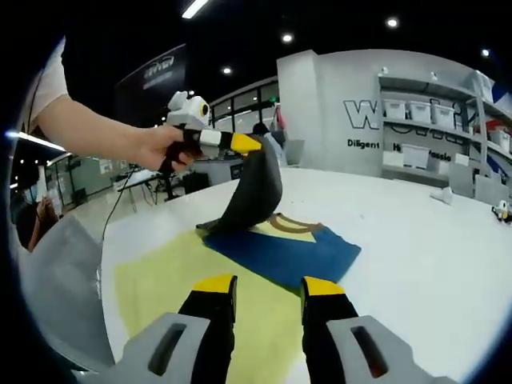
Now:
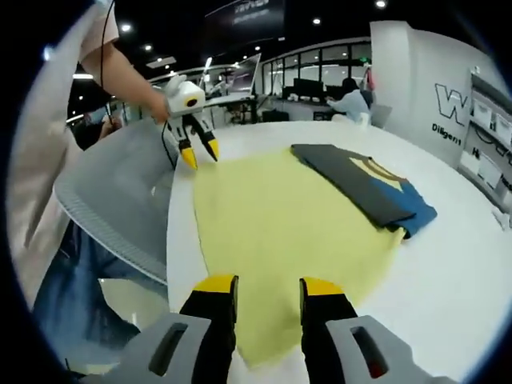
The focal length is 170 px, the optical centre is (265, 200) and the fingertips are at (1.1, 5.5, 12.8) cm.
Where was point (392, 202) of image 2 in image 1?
[312, 253]
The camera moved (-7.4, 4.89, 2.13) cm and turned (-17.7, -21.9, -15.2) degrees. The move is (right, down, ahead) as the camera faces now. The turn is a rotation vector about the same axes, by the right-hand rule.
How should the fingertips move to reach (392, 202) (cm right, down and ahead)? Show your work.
In image 1: (312, 253)
Lens distortion: too large to triangulate
Depth by eye ≈ 23.9 cm
Right of the camera ≈ 22.4 cm
Down from the camera ≈ 0.2 cm
From the fingertips = (right, down, depth) - fingertips = (22.4, 0.2, 23.9) - (1.1, 5.5, 12.8) = (21.3, -5.3, 11.1) cm
Would closing now pinch that exact spot? no
